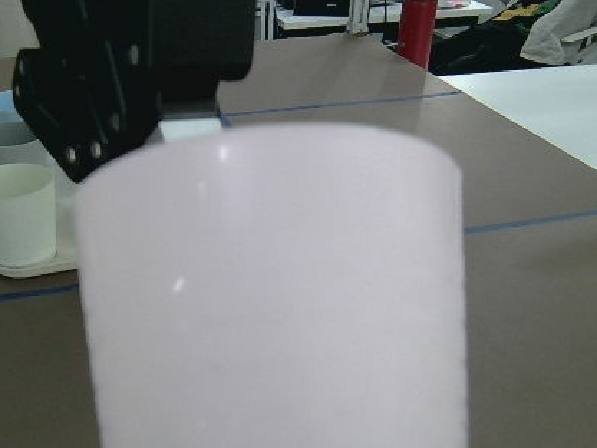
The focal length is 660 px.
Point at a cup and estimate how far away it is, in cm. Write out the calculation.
Location: (12, 196)
Endpoints: (8, 164), (15, 265)
Span in the image = √((15 - 8)² + (265 - 164)²) = 101 px
True span ≈ 9.5 cm
Distance from the camera = focal length · true span / span in the image = 660 · 9.5 / 101 = 62.1 cm
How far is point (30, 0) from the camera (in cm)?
22.3
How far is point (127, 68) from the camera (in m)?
0.186
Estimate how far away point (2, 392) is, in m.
0.488
